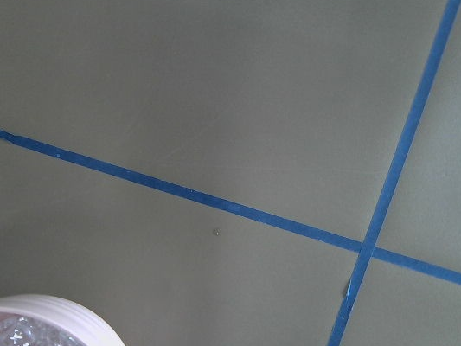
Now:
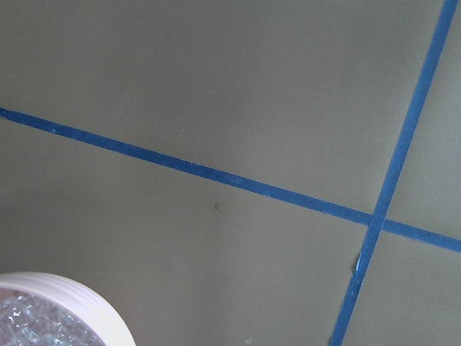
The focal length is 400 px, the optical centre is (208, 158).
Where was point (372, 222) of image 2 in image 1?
[362, 250]
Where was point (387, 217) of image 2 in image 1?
[376, 245]
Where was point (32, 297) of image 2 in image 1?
[33, 319]
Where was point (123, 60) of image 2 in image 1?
[127, 90]
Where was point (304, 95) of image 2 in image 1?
[300, 128]
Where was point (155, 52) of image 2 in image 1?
[158, 83]
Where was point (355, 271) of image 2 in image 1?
[346, 296]
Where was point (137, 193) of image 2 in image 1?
[138, 217]
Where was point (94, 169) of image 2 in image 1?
[97, 193]
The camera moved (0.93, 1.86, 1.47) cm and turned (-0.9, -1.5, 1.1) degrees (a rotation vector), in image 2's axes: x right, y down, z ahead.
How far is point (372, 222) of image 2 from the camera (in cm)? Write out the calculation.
In image 1: (362, 250)
Lens distortion: small
Corrected for the turn = (362, 250) rotated by (0.9, 1.5, -1.1) degrees = (375, 241)
Shift in y = 241 - 222 = 19 px
Pixels from centre = 241 - 158 = 83 px
Depth = (focal length · move down - pixels from centre · move ahead) / shift = (400 · 1.86 - 83 · 1.47) / 19 = (744 - 122.01) / 19 = 621.99 / 19 = 32.7 cm
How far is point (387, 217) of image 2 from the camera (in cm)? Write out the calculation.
In image 1: (376, 245)
Lens distortion: small
Corrected for the turn = (376, 245) rotated by (0.9, 1.5, -1.1) degrees = (389, 236)
Shift in y = 236 - 217 = 19 px
Pixels from centre = 236 - 158 = 78 px
Depth = (focal length · move down - pixels from centre · move ahead) / shift = (400 · 1.86 - 78 · 1.47) / 19 = (744 - 114.66) / 19 = 629.34 / 19 = 33.1 cm
